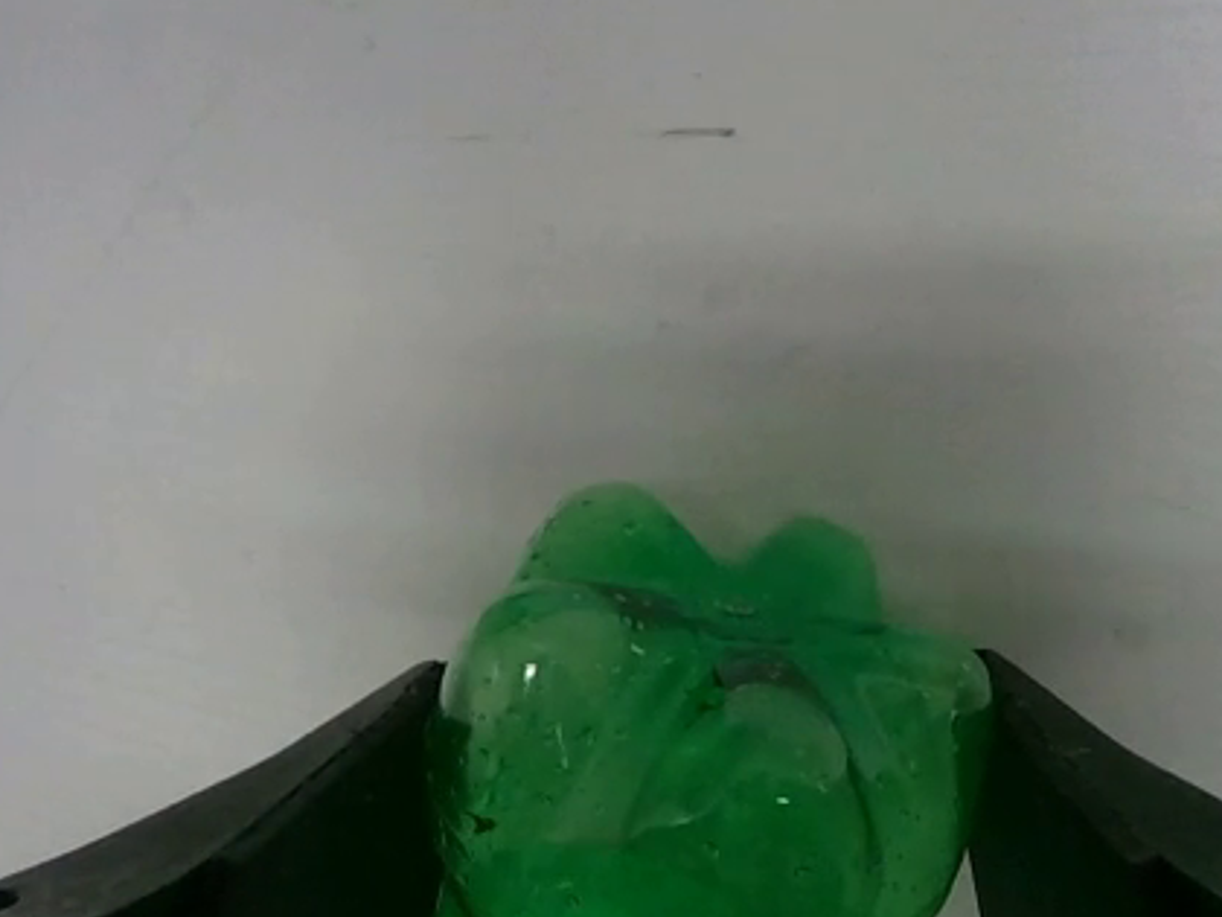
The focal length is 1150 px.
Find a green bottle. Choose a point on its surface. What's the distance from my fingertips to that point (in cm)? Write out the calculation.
Where the fingertips would meet: at (712, 680), depth ≈ 14.9 cm
Green bottle: at (705, 772), depth ≈ 10.9 cm
Ahead = object depth − fingertip depth = 10.9 − 14.9 = -4.0 cm
Right of the fingertips ≈ 0.1 cm
Down from the fingertips ≈ 0.4 cm
Distance = √(ahead² + right² + down²) = √((-4.0)² + 0.1² + 0.4²) = 4.0 cm
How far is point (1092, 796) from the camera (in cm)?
9.5
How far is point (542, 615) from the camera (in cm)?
11.9
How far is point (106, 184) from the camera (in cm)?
18.0
